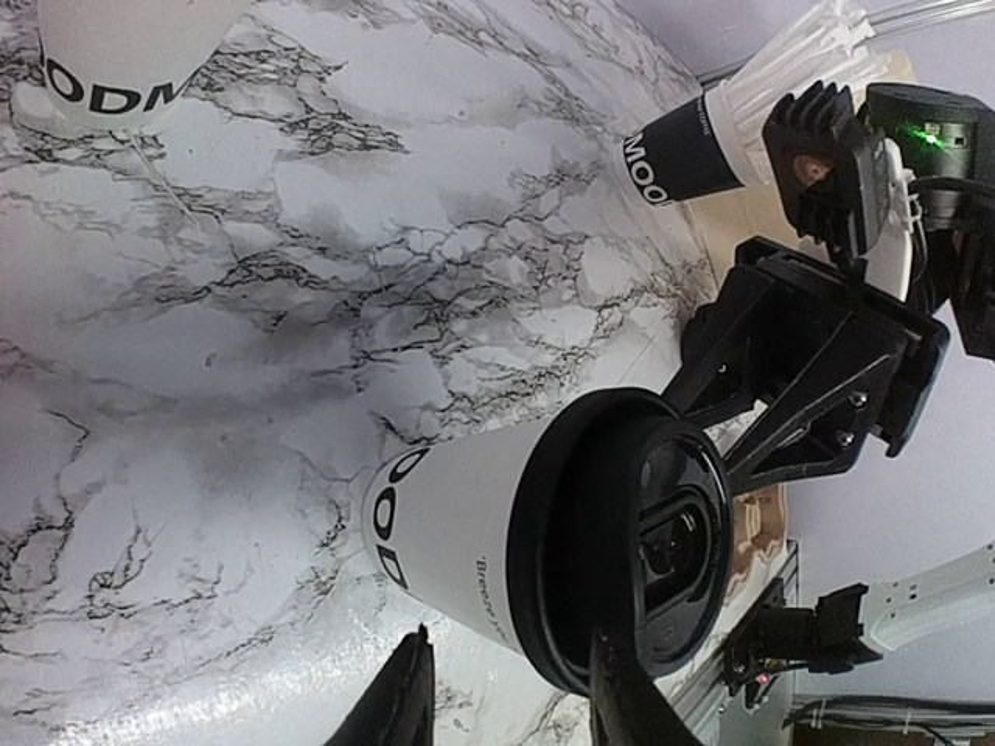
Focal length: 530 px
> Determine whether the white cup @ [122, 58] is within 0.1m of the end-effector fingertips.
no
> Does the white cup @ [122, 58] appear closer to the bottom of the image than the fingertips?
no
